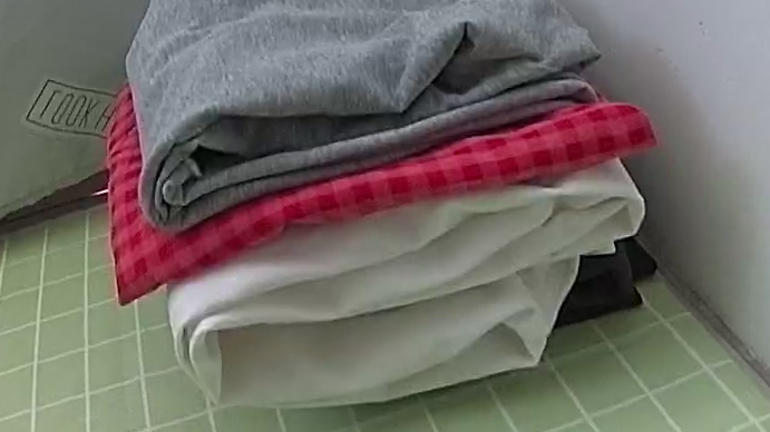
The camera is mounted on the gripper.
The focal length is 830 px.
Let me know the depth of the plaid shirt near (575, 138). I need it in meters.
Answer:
0.373 meters
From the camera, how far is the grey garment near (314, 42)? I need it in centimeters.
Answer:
41.0 centimeters
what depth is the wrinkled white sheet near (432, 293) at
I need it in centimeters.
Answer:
39.8 centimeters
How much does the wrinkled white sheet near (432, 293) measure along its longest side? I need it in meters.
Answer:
0.210 meters
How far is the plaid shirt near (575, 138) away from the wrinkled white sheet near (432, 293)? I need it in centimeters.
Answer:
10.0 centimeters
